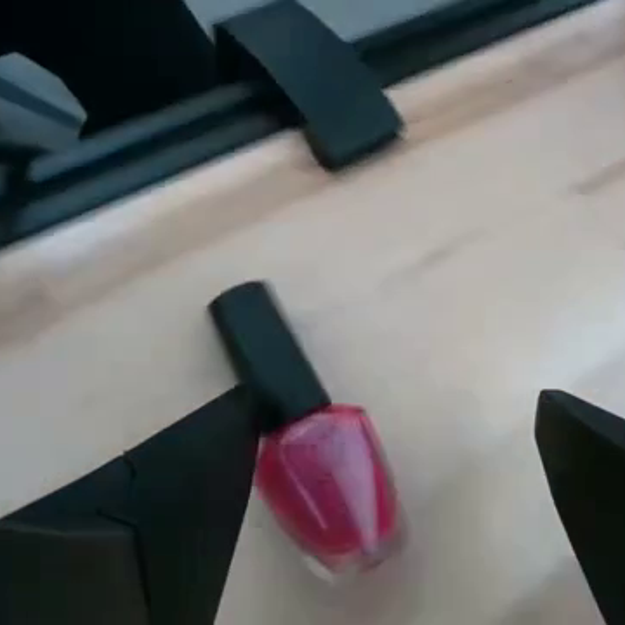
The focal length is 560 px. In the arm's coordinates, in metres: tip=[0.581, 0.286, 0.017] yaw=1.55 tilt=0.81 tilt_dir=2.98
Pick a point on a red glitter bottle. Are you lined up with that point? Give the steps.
Red glitter bottle: at (309, 462)
Where the gripper would land if lowered straight down: (379, 436)
Offset right in the image ≈ -0.017 m
Offset up in the image ≈ -0.009 m
Image right, in the arm's axes = (cos(yaw), sin(yaw)) = (cos(1.55), sin(1.55)) = (0.021, 1.000)
Image up, in the arm's axes = (-sin(yaw), cos(yaw)) = (-1.000, 0.021)
Move = offset right · image right + offset up · image up = -0.017 · (0.021, 1.000) + (-0.009) · (-1.000, 0.021) = (0.009, -0.017) m
Goal = tip + move = (0.581, 0.286) + (0.009, -0.017) = (0.590, 0.269) m
Distance to move = √(0.009² + (-0.017)²) = 0.019 m
Lined up (within 0.02 m)? 0.019 < 0.02, so yes
